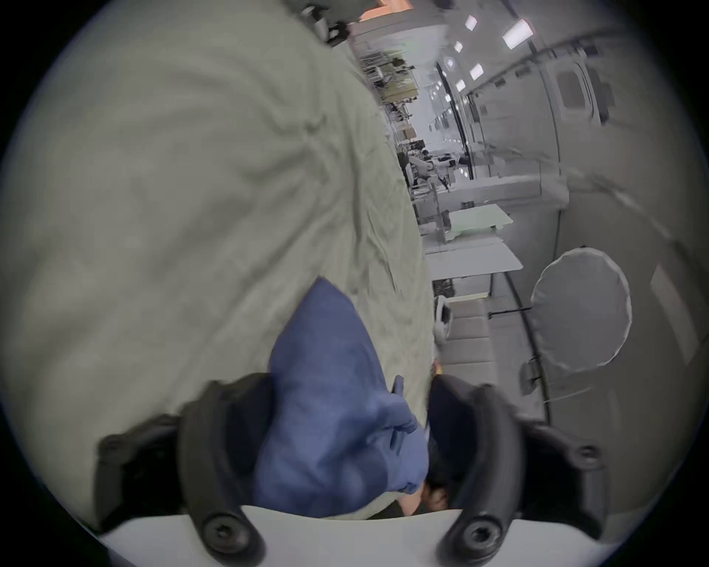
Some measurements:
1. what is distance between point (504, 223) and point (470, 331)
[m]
approximately 3.330 m
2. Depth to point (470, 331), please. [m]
approximately 1.108 m
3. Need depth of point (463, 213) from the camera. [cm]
approximately 393.1 cm
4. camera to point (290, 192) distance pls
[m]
approximately 0.122 m
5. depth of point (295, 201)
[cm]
approximately 12.7 cm
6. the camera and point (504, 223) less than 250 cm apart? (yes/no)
no
